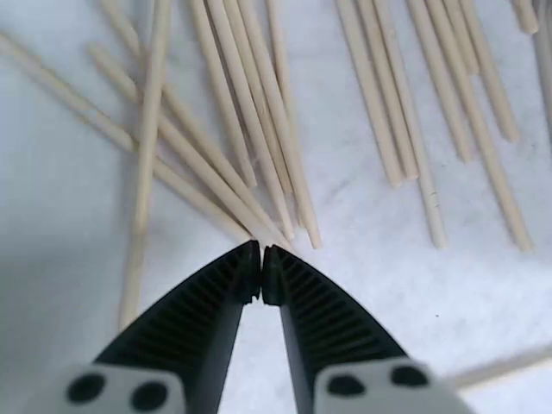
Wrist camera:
Distance of the wooden chopsticks at (260, 155) from camera < 8 cm? True or false?
False
Which sits in front relative to the camera, the spot at (470, 56) or the spot at (125, 211)?
The spot at (125, 211)
What is the true 3D distance from the spot at (110, 276) to the wooden chopsticks at (260, 155)? Give it in cm.
Approximately 8 cm
how far away is the spot at (522, 349) from the spot at (382, 312)
Give it in cm.
Approximately 8 cm
Does the spot at (156, 379) appear deeper in the image than the spot at (385, 53)? True or false?
False
How far into the scene is the spot at (382, 312), counting from the camera? Give it in cm.
Approximately 17 cm
Taking depth into account, what's the distance between the spot at (156, 379) and the spot at (125, 211)? Give it in cm.
Approximately 9 cm
